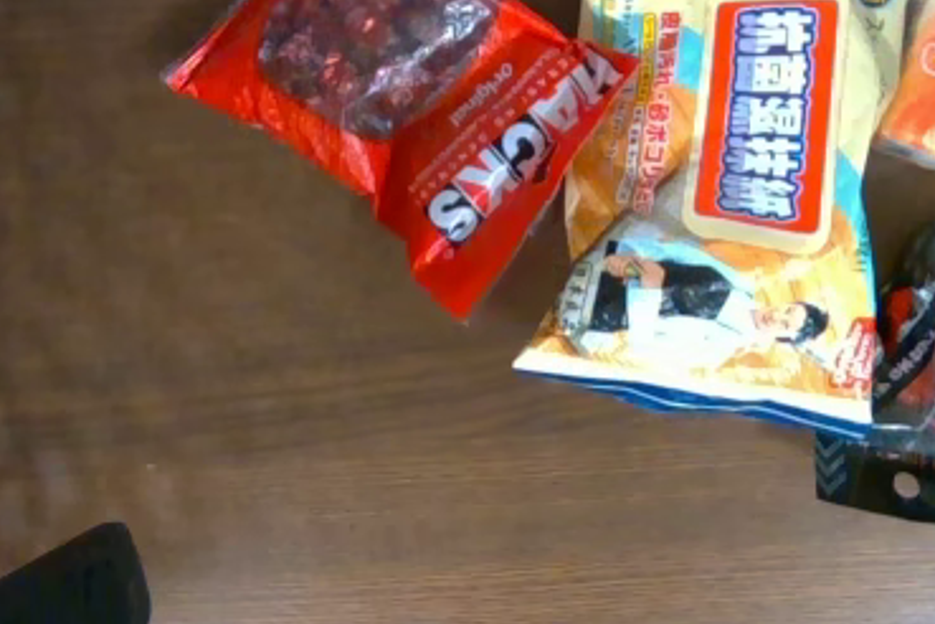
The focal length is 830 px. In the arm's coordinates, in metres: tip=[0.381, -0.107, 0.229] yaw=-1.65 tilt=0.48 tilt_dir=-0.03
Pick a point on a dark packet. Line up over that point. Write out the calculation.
Dark packet: pixel (921, 473)
Spot straight below the gripper: (564, 382)
Error right in the picture ≈ 0.138 m
Error up in the picture ≈ -0.036 m
Picture right, in the arm's axes = (cos(yaw), sin(yaw)) = (cos(-1.65), sin(-1.65)) = (-0.079, -0.997)
Picture up, in the arm's axes = (-sin(yaw), cos(yaw)) = (0.997, -0.079)
Move = error right × picture right + error up × picture up = 0.138 × (-0.079, -0.997) + (-0.036) × (0.997, -0.079) = (-0.047, -0.135) m
New position = tip + move = (0.381, -0.107) + (-0.047, -0.135) = (0.334, -0.242) m
Distance to move = √((-0.047)² + (-0.135)²) = 0.143 m
Lined up to begin with (within 0.02 m)? 0.143 ≥ 0.02, so no
